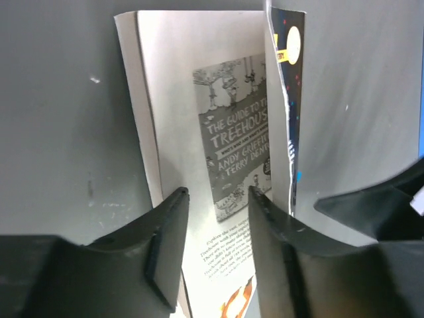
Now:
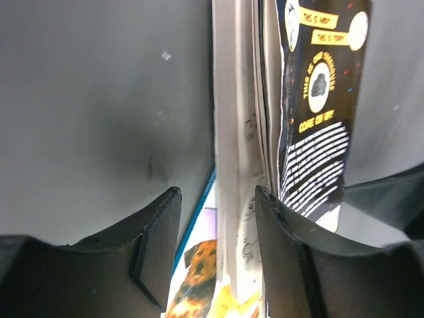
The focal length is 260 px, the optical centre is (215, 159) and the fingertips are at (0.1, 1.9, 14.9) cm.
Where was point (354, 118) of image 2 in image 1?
[299, 128]
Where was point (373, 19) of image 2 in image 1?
[307, 29]
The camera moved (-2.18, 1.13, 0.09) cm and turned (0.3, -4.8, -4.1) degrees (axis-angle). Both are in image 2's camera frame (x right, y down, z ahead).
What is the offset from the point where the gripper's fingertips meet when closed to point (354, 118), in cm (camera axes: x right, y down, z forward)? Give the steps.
In image 1: (299, 128)
Lens distortion: small
With the camera's turn undone = (299, 128) rotated by (-0.3, 4.8, 4.1) degrees = (326, 135)
Disparity in x = 326 - 354 = -28 px
Pixels from centre = 326 - 215 = 111 px
Depth = (focal length · move right - pixels from centre · move ahead) / disparity = (260 · (-2.18) - 111 · 0.09) / (-28) = (-566.8 - 9.99) / (-28) = -576.79 / (-28) = 20.6 cm
Right of the camera = (x - centre x) · depth / focal length = (354 - 215) · 20.6 / 260 = 11.0 cm
Down from the camera = (y - centre y) · depth / focal length = (118 - 159) · 20.6 / 260 = -3.2 cm
Offset = (right, down, depth) - fingertips = (11.0, -3.2, 20.6) - (0.1, 1.9, 14.9) = (10.9, -5.1, 5.7) cm
Would closing now pinch that exact spot? no
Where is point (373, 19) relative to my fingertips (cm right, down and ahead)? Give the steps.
In image 1: (307, 29)
Lens distortion: too large to triangulate
Depth by eye ≈ 21.5 cm
Right of the camera ≈ 13.3 cm
Down from the camera ≈ -11.8 cm
Offset = (right, down, depth) - fingertips = (13.3, -11.8, 21.5) - (0.1, 1.9, 14.9) = (13.2, -13.7, 6.6) cm
Would closing now pinch that exact spot? no
